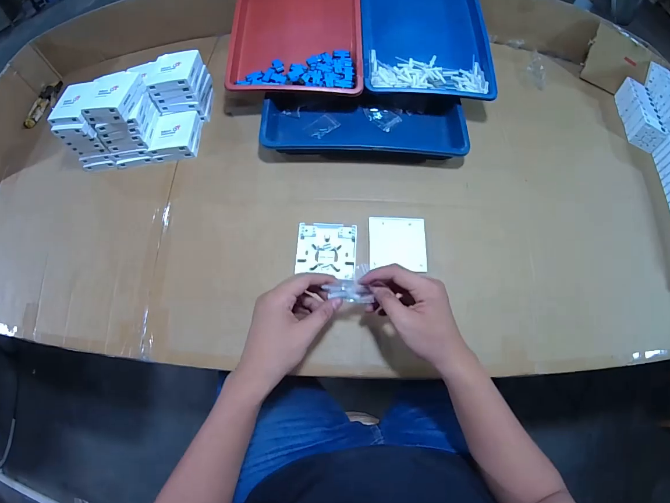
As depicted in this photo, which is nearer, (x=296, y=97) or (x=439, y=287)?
(x=439, y=287)

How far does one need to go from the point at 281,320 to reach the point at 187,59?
0.500 meters

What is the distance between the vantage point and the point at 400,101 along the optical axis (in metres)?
0.624

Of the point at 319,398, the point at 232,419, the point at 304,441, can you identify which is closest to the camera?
the point at 232,419

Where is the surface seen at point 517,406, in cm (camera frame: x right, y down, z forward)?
(60.7, 48.4, 98.0)

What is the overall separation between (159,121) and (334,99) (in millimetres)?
335

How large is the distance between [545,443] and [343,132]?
4.193 ft

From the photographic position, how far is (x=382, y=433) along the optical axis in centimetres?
45.5

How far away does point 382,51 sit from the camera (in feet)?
1.947

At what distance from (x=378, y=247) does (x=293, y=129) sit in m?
0.264

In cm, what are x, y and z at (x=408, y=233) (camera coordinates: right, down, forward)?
(11.3, -2.9, 54.3)

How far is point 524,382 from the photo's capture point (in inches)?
37.70

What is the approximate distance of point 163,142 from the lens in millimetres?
580

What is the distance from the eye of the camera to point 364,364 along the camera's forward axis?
482 mm

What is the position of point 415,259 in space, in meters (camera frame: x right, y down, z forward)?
(0.121, 0.010, 0.530)

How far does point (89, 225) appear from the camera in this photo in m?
0.557

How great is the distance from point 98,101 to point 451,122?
61.4 centimetres

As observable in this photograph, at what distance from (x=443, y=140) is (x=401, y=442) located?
0.500 meters

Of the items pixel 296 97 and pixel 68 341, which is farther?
pixel 296 97

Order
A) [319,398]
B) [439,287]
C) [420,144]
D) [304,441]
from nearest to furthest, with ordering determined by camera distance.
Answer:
[439,287]
[304,441]
[319,398]
[420,144]

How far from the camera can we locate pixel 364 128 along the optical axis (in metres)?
0.613

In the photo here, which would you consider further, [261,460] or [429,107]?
[429,107]

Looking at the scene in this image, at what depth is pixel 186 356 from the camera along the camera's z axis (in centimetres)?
48.1
